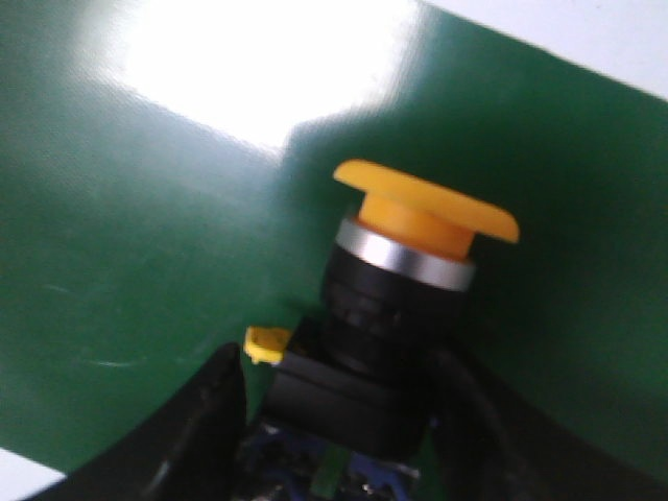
(1) Guess how far point (556, 162) is from the lens.
Solution: 118 millimetres
(2) Tell me how far into the scene point (28, 132) sits, measured from the camera.
Solution: 119 millimetres
(3) What depth would a depth sensor at the camera report for point (381, 483)?
Solution: 97 millimetres
(4) Point (343, 151) is how far from the camera?
Solution: 118 millimetres
(5) Which of point (497, 254) and point (362, 338) is the camera farther from?
Solution: point (497, 254)
(6) Estimate the distance that separates point (343, 151) and point (497, 254).
Solution: 44 millimetres
(7) What is the direct line distance between point (556, 162) and point (28, 132)?
Solution: 122 millimetres
(8) What distance separates point (642, 221) from the camera?
Solution: 121 millimetres
